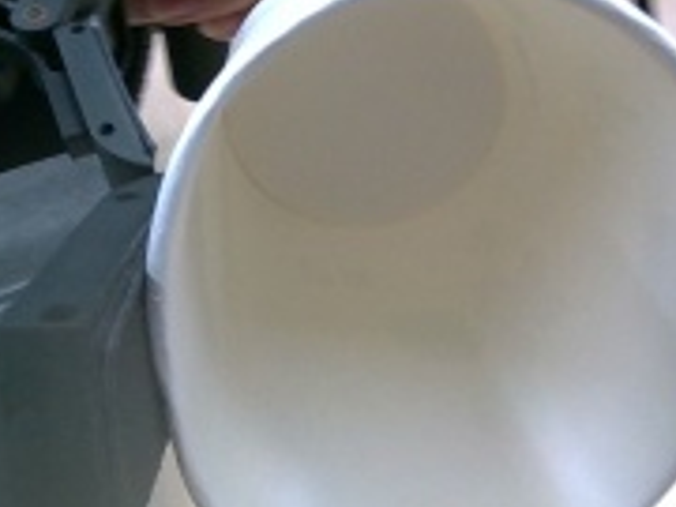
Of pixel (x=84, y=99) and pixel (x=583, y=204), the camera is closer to pixel (x=583, y=204).
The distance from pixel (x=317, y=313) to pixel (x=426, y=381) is 2.0 centimetres.
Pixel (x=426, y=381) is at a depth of 11.3 centimetres.
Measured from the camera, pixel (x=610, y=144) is 9.9 centimetres away.
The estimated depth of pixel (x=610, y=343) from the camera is 9.9 centimetres.
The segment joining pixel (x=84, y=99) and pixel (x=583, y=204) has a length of 9.5 centimetres.
